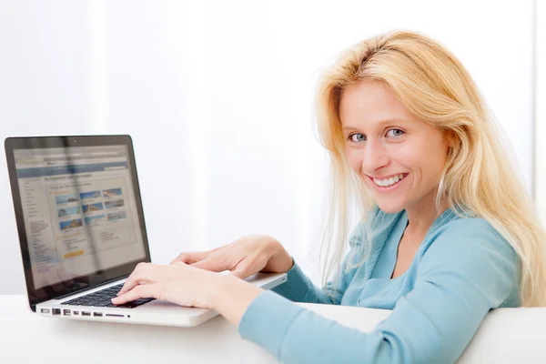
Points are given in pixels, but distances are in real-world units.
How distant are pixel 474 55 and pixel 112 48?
6.43 ft

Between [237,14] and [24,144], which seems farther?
[237,14]

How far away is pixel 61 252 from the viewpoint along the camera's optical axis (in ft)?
3.92

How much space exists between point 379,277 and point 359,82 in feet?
1.39

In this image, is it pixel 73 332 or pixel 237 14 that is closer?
pixel 73 332

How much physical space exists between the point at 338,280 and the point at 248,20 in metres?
2.26

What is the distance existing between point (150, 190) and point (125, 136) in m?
2.22

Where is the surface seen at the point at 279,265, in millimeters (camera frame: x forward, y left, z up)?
(1437, -15, -184)

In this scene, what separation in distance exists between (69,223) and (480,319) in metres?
0.76

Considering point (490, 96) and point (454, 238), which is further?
point (490, 96)

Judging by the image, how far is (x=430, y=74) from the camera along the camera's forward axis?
1.17 metres

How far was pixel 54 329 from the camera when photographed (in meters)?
1.02

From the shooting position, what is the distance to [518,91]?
3240 mm

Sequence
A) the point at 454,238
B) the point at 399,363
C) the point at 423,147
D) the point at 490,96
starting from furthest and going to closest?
the point at 490,96
the point at 423,147
the point at 454,238
the point at 399,363

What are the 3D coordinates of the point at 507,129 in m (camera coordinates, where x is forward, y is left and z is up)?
(3.26, -1.18, 0.26)

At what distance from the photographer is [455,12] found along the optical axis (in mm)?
3270

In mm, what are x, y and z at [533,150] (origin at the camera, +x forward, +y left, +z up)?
(3246, -1303, 157)

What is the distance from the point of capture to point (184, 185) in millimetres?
3643

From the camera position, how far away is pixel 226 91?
3.55m

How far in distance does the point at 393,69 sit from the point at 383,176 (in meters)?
0.20

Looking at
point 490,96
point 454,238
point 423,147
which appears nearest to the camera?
point 454,238

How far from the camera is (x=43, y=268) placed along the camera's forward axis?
3.71 ft

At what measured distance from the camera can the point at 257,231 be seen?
3.58 meters
